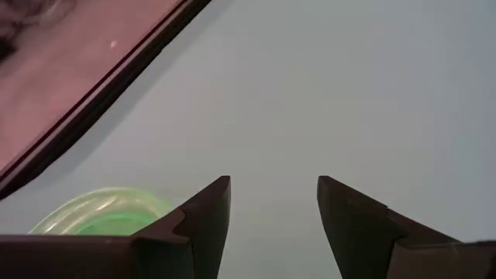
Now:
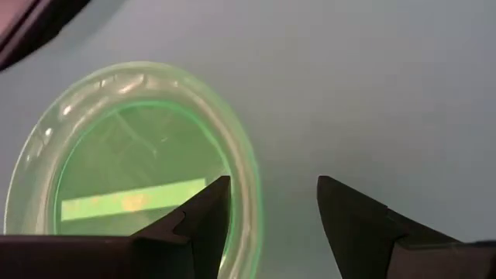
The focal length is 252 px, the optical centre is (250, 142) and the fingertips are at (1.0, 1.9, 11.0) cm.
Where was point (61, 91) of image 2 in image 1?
[49, 213]
